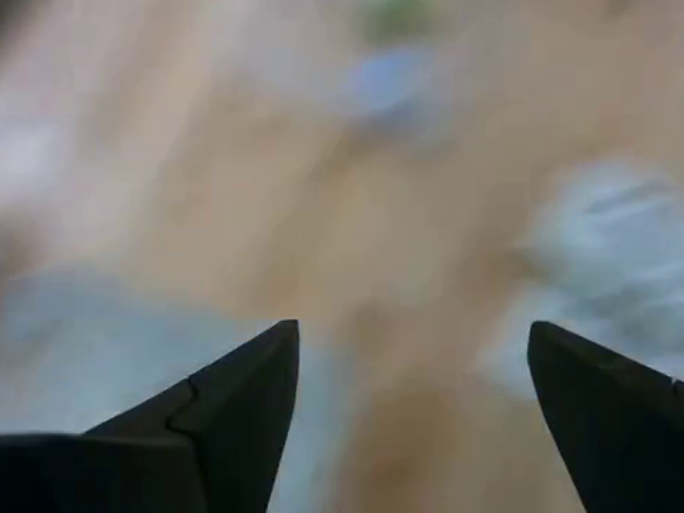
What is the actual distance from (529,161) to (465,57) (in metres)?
0.10

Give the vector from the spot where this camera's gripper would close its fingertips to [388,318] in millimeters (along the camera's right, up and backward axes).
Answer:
(13, -21, -198)

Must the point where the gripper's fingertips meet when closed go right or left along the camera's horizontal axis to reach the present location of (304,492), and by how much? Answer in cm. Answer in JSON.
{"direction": "left", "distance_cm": 4.1}

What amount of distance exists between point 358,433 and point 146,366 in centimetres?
15.3

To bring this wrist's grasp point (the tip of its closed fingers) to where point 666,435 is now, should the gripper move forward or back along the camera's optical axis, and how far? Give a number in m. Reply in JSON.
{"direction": "back", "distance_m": 0.048}

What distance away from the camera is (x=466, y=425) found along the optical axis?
0.924 ft

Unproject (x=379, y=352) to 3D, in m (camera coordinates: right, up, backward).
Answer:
(0.025, -0.063, -0.302)

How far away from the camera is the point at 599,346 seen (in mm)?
87

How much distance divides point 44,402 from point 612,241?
39.1 centimetres

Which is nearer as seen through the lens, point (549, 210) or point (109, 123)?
point (549, 210)

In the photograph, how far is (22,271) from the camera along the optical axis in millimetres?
353

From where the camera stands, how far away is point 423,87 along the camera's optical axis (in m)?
0.34

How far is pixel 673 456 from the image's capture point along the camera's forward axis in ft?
0.19

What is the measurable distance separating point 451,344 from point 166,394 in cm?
24.6

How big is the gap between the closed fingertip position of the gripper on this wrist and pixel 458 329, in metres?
0.20

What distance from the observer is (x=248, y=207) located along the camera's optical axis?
344 millimetres

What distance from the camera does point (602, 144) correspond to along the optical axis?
1.017ft

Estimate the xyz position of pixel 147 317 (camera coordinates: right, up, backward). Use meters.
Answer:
(-0.137, -0.043, -0.335)

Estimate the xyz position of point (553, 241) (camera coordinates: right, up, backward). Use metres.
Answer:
(0.142, 0.010, -0.299)

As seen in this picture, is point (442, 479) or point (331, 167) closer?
point (442, 479)

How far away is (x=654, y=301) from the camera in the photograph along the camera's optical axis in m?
0.26

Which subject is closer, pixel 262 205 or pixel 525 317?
pixel 525 317

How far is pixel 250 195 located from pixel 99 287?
0.422 ft

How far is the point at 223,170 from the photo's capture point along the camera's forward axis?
35.5cm

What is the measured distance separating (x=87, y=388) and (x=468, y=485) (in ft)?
0.86
